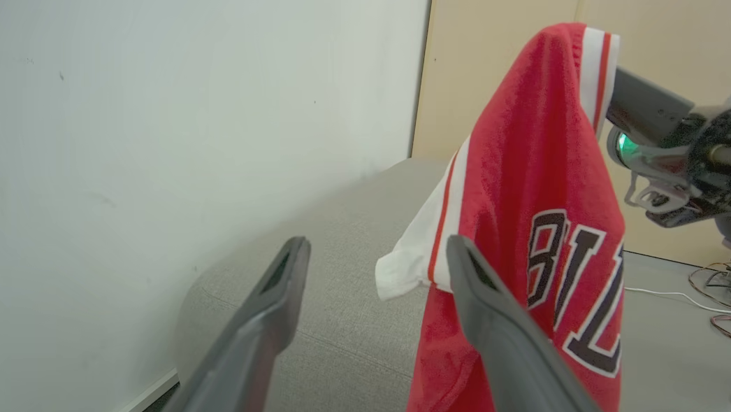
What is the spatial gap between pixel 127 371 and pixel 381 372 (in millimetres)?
469

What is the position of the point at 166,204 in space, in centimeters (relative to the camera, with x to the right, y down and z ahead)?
(-33.7, -0.2, 57.5)

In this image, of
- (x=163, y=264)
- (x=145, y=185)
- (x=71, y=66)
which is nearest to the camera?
(x=71, y=66)

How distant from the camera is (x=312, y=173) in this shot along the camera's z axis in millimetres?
964

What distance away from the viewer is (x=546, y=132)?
17.7 cm

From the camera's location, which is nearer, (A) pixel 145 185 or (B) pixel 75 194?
(B) pixel 75 194

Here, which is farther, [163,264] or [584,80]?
[163,264]

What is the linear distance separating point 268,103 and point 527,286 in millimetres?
696

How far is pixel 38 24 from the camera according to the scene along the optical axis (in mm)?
375

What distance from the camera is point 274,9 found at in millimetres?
707

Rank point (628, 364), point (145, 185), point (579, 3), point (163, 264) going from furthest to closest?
point (579, 3), point (628, 364), point (163, 264), point (145, 185)

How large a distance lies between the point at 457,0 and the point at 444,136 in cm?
52.3

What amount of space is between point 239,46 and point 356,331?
0.557 metres

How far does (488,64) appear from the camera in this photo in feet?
4.434

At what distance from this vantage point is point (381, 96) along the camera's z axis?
1300 millimetres

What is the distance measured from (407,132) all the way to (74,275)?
1412 millimetres

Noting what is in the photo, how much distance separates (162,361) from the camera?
62.6 cm

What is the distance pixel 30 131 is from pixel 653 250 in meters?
1.898

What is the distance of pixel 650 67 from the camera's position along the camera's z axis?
120.2 centimetres

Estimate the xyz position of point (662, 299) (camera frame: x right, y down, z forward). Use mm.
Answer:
(1019, 318, 1113)

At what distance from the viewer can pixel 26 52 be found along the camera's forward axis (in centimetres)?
37.0

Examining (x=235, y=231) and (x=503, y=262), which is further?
(x=235, y=231)

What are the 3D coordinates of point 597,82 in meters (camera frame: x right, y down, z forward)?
(0.123, -0.065, 0.179)
